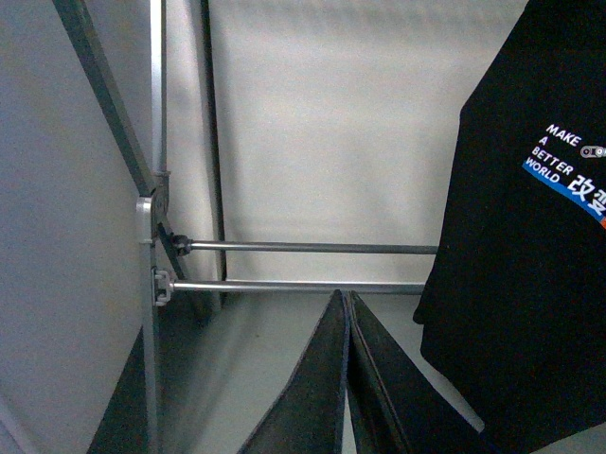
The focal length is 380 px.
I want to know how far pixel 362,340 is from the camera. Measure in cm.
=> 7.9 centimeters.
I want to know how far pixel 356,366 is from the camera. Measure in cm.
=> 8.1 centimeters.
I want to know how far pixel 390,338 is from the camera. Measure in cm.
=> 8.2 centimeters.
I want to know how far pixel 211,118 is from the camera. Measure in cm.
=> 130.3 centimeters.
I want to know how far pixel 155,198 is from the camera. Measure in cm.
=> 88.9 centimeters.
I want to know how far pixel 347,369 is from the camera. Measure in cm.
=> 7.8 centimeters.
